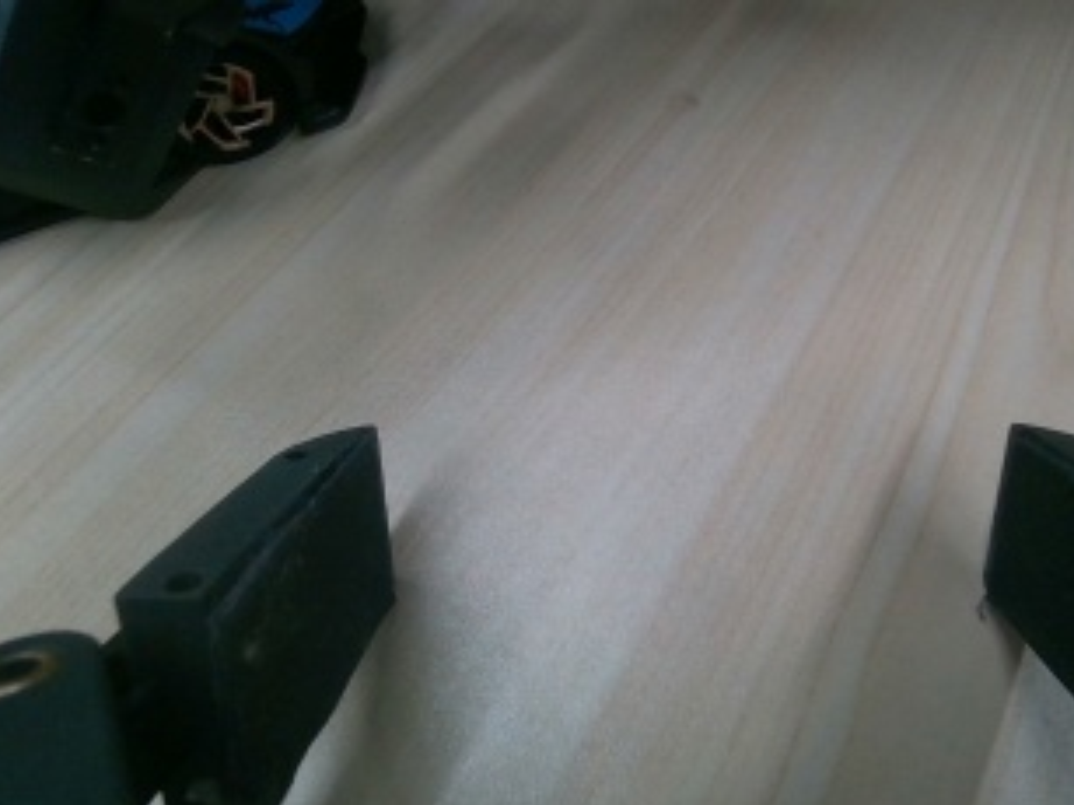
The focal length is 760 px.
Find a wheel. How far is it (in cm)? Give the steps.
Position in the image: (243, 113)
Opposite edges: (193, 154), (279, 68)
Span in pixels = √((279 − 193)² + (154 − 68)²) = 122 px
Real span ≈ 2.2 cm
Depth = focal length × real span ÷ span in pixels = 760 × 2.2 ÷ 122 = 13.7 cm
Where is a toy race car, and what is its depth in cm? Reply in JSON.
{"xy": [278, 85], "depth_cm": 13.8}
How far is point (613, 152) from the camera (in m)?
0.139
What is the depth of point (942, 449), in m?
0.109
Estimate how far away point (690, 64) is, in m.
0.151
